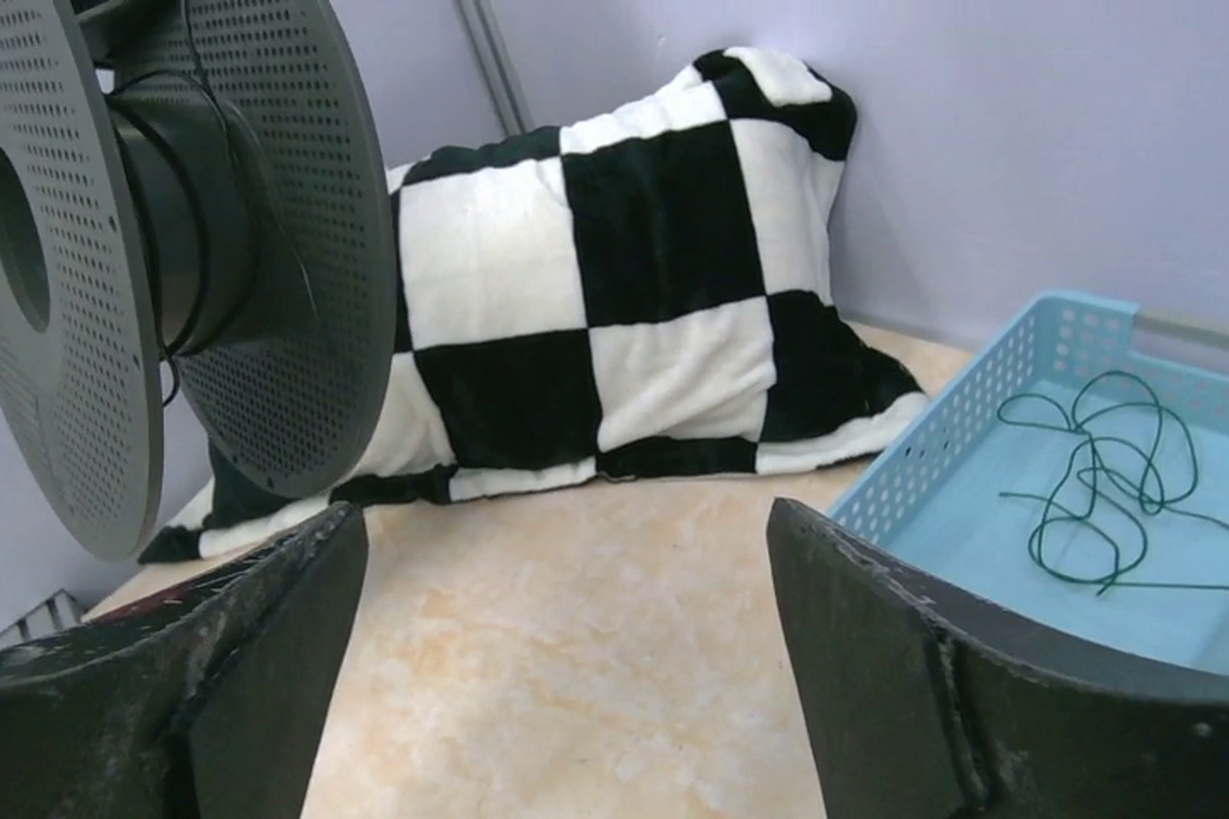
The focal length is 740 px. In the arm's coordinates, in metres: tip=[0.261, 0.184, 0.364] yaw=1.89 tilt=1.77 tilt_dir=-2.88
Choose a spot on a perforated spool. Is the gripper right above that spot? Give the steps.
Perforated spool: pixel (14, 137)
Going straight down, the gripper lands: below the image
Gap right in the image ≈ -0.124 m
Gap up in the image ≈ 0.085 m
Image right, in the arm's axes = (cos(yaw), sin(yaw)) = (cos(1.89), sin(1.89)) = (-0.314, 0.949)
Image up, in the arm's axes = (-sin(yaw), cos(yaw)) = (-0.949, -0.314)
Move = gap right × image right + gap up × image up = -0.124 × (-0.314, 0.949) + 0.085 × (-0.949, -0.314) = (-0.042, -0.144) m
Goal = tip + move = (0.261, 0.184) + (-0.042, -0.144) = (0.219, 0.040) m
Length of the move = √((-0.042)² + (-0.144)²) = 0.150 m
Lined up (within 0.02 m)? 0.150 ≥ 0.02, so no
